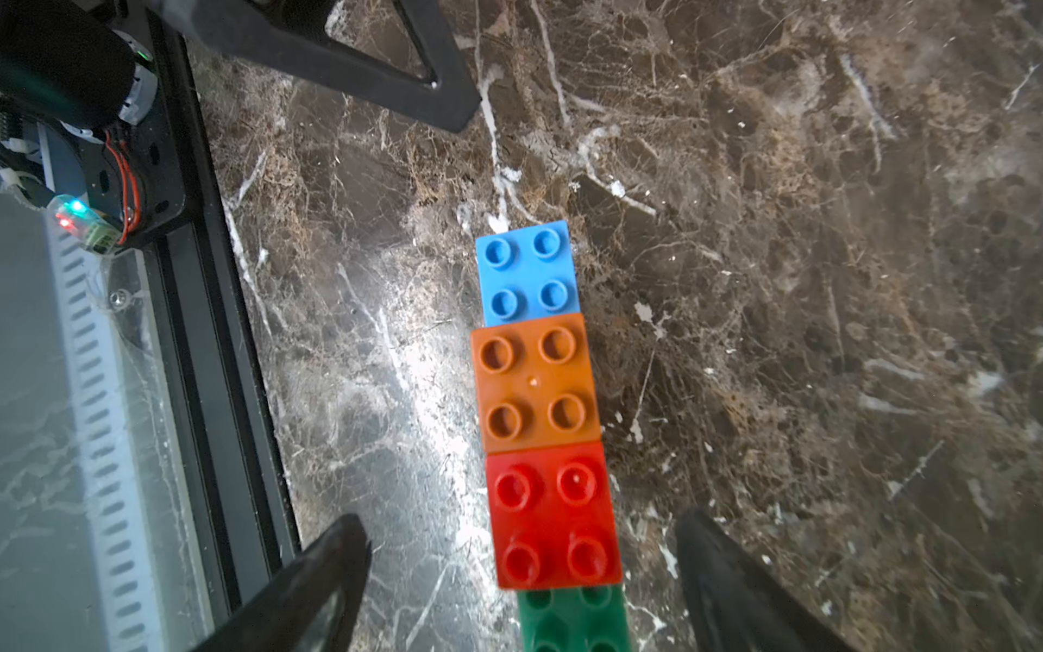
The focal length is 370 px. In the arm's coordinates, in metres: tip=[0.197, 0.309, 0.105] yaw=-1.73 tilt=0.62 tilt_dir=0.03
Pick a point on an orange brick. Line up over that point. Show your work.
Orange brick: pixel (533, 384)
Spot straight below the gripper: (522, 533)
Offset right in the image ≈ 0.003 m
Offset up in the image ≈ 0.036 m
Image right, in the arm's axes = (cos(yaw), sin(yaw)) = (cos(-1.73), sin(-1.73)) = (-0.159, -0.987)
Image up, in the arm's axes = (-sin(yaw), cos(yaw)) = (0.987, -0.159)
Move = offset right × image right + offset up × image up = 0.003 × (-0.159, -0.987) + 0.036 × (0.987, -0.159) = (0.035, -0.009) m
Goal = tip + move = (0.197, 0.309) + (0.035, -0.009) = (0.232, 0.300) m
Distance to move = √(0.035² + (-0.009)²) = 0.036 m
Lined up already (within 0.02 m)? 0.036 ≥ 0.02, so no
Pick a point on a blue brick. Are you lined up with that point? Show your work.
Blue brick: pixel (528, 274)
Spot straight below the gripper: (522, 533)
Offset right in the image ≈ -0.001 m
Offset up in the image ≈ 0.069 m
Image right, in the arm's axes = (cos(yaw), sin(yaw)) = (cos(-1.73), sin(-1.73)) = (-0.159, -0.987)
Image up, in the arm's axes = (-sin(yaw), cos(yaw)) = (0.987, -0.159)
Move = offset right × image right + offset up × image up = -0.001 × (-0.159, -0.987) + 0.069 × (0.987, -0.159) = (0.068, -0.010) m
Goal = tip + move = (0.197, 0.309) + (0.068, -0.010) = (0.265, 0.299) m
Distance to move = √(0.068² + (-0.010)²) = 0.069 m
Lined up (within 0.02 m)? 0.069 ≥ 0.02, so no
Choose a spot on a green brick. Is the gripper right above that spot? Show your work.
Green brick: pixel (572, 621)
Spot straight below the gripper: (522, 533)
Offset right in the image ≈ 0.012 m
Offset up in the image ≈ -0.023 m
Image right, in the arm's axes = (cos(yaw), sin(yaw)) = (cos(-1.73), sin(-1.73)) = (-0.159, -0.987)
Image up, in the arm's axes = (-sin(yaw), cos(yaw)) = (0.987, -0.159)
Move = offset right × image right + offset up × image up = 0.012 × (-0.159, -0.987) + (-0.023) × (0.987, -0.159) = (-0.025, -0.008) m
Goal = tip + move = (0.197, 0.309) + (-0.025, -0.008) = (0.172, 0.301) m
Distance to move = √((-0.025)² + (-0.008)²) = 0.026 m
Lined up (within 0.02 m)? 0.026 ≥ 0.02, so no
